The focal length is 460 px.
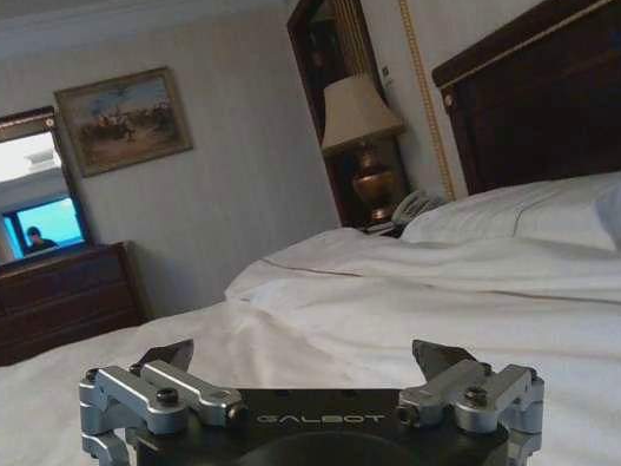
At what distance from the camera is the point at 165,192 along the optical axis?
3.26 m

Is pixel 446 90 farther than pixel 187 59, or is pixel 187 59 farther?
pixel 187 59

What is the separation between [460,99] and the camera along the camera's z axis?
5.959 ft

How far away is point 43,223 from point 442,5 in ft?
8.93

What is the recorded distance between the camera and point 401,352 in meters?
0.48

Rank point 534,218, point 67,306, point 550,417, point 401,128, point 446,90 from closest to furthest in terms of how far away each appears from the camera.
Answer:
point 550,417, point 534,218, point 446,90, point 401,128, point 67,306

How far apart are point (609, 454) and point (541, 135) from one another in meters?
1.43

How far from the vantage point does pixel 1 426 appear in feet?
2.42

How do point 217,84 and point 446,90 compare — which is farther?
point 217,84

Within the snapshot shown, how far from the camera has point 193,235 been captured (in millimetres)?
3315

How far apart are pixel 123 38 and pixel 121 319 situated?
194.7 centimetres

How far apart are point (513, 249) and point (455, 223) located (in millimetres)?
800

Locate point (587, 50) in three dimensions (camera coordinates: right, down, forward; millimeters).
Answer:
(741, -490, 1285)

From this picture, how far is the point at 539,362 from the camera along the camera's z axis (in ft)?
1.18

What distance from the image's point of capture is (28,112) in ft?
9.64

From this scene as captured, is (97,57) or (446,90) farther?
(97,57)

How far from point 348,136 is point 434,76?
1.540 feet

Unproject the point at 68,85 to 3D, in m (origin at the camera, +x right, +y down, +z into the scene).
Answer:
(-1.655, -1.011, 3.066)

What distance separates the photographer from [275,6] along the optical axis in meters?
3.48

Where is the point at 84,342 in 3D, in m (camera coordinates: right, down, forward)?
(-0.640, 0.310, 1.256)

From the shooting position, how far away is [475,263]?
643mm

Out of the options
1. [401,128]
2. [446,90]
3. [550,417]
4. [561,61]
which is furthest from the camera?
[401,128]

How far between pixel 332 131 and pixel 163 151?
152.9 cm
